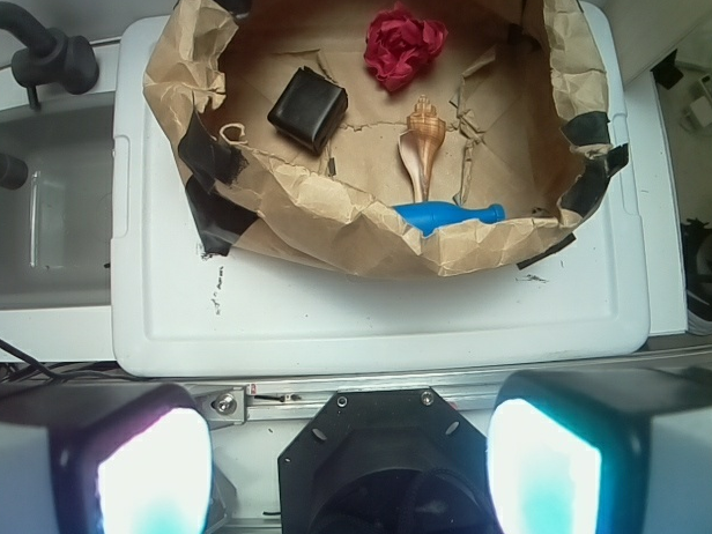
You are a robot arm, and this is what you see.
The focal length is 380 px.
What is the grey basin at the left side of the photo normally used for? Washing things with water
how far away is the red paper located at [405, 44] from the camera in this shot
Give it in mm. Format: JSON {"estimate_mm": 283}
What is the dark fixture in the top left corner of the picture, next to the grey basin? A faucet
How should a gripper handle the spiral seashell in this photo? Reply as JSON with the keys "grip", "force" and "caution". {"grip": "around the wider spiral body", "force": "gentle", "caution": "avoid squeezing the thin, narrow end, which could snap"}
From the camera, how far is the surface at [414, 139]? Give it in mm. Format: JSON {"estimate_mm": 289}
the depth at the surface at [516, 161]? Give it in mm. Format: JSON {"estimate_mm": 299}
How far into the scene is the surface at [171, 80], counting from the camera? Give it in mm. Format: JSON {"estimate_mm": 201}
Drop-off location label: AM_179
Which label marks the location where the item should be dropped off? The item should be dropped off at the location labelled AM_179.
